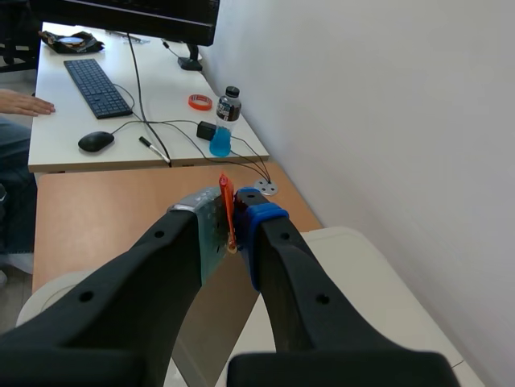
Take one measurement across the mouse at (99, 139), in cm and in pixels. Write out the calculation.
Actual size ≈ 9.0 cm
Endpoints: (81, 148), (110, 134)
Size in the image = √((110 - 81)² + (148 - 134)²) = 32 px
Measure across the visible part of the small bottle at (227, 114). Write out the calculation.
Actual size ≈ 22.2 cm
Endpoints: (219, 156), (233, 86)
Size in the image = √((233 - 219)² + (156 - 86)²) = 71 px
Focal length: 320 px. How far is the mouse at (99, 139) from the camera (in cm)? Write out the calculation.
Depth = focal length × actual size / size in the image = 320 × 9.0 / 32 = 90.0 cm
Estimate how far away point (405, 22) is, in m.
0.623
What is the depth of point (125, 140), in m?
0.929
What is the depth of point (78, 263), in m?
0.647
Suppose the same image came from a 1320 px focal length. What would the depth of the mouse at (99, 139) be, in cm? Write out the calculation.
Depth = focal length × actual size / size in the image = 1320 × 9.0 / 32 = 371.2 cm
